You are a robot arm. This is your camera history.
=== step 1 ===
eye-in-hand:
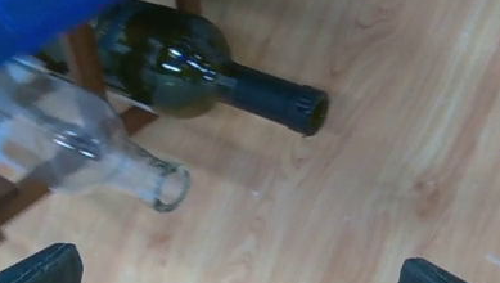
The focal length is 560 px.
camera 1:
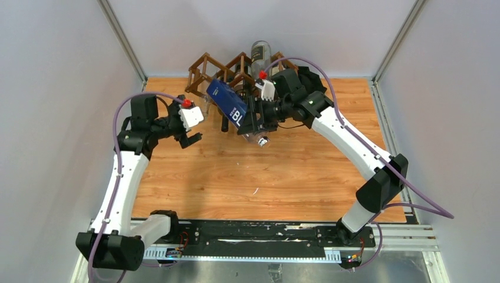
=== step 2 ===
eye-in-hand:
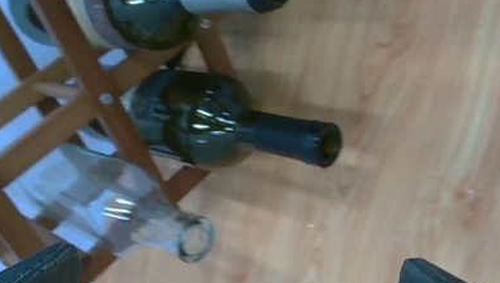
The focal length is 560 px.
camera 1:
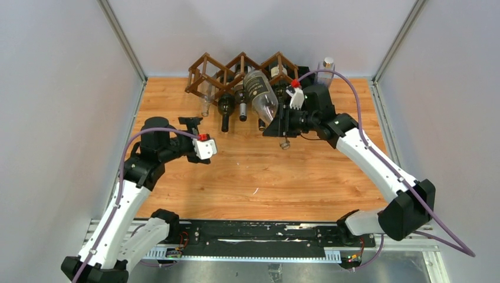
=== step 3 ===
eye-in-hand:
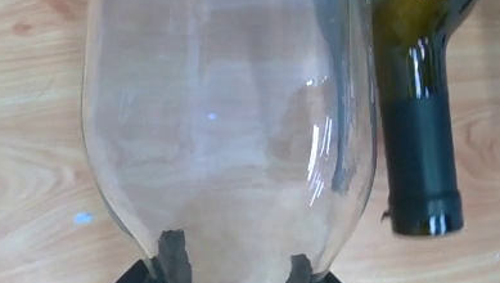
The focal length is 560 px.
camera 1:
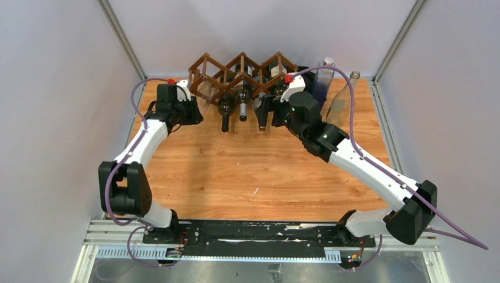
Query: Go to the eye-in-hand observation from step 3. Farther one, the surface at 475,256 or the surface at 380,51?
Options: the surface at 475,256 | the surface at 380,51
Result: the surface at 475,256
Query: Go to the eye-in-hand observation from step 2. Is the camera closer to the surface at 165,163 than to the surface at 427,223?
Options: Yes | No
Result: No
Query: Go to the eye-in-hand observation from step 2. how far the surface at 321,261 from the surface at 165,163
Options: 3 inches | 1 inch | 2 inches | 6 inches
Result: 6 inches
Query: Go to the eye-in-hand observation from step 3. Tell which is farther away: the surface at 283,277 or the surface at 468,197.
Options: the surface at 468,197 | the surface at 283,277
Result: the surface at 468,197
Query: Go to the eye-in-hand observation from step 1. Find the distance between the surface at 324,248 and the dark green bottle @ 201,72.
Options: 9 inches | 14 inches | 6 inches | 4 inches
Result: 6 inches
